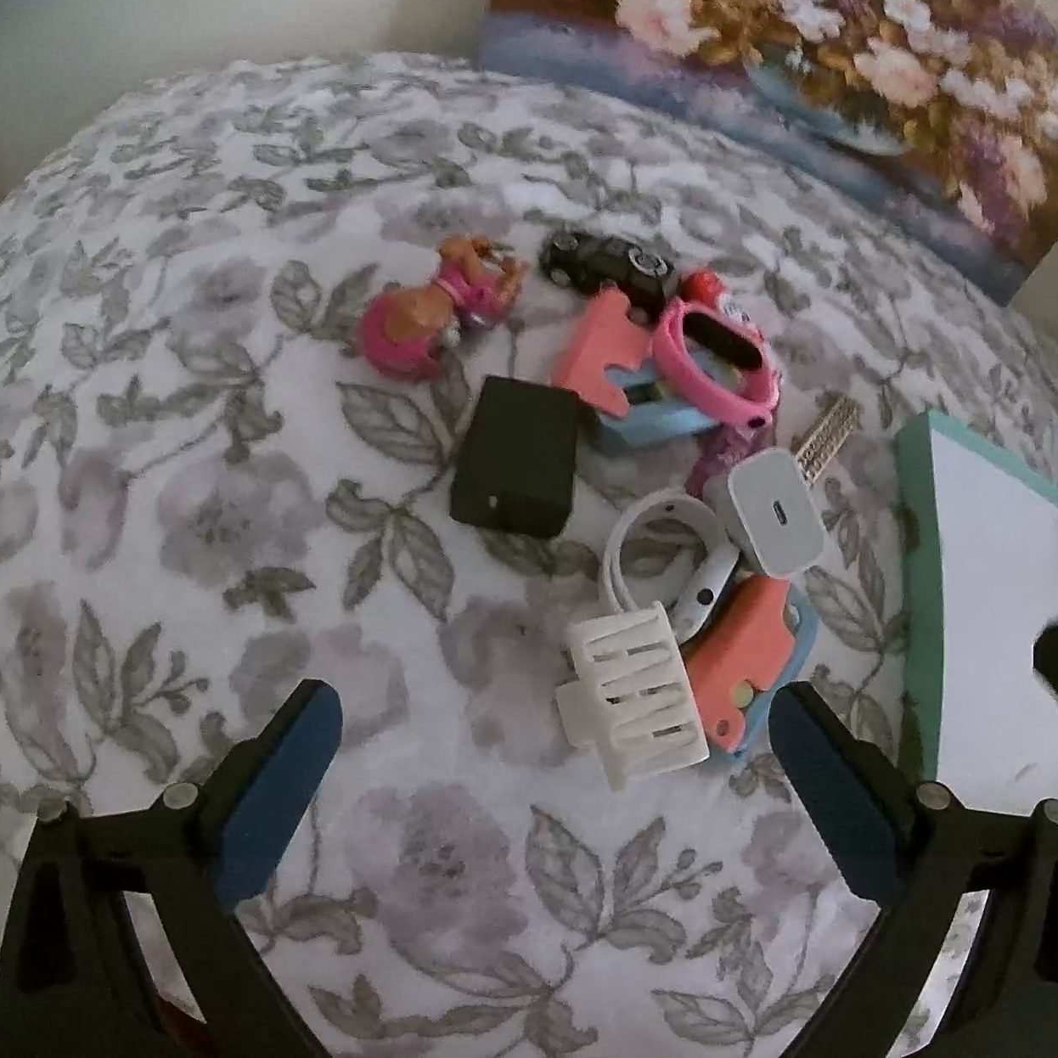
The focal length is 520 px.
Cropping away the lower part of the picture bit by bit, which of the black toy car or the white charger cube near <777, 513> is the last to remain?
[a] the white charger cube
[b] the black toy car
[b]
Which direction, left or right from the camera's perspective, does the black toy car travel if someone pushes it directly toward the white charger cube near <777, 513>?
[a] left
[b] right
[b]
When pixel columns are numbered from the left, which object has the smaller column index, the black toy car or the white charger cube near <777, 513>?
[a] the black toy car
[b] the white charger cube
[a]
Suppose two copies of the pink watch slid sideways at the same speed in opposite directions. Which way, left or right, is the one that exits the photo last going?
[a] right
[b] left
[b]
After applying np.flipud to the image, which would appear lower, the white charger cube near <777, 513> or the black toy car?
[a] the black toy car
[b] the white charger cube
[a]
